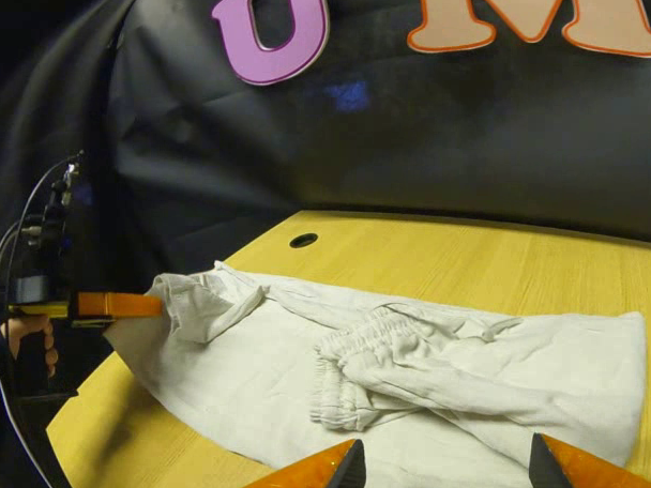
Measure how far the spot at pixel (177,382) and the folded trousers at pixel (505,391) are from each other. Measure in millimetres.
403
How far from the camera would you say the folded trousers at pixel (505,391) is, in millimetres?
183
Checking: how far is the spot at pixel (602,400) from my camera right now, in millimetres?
153
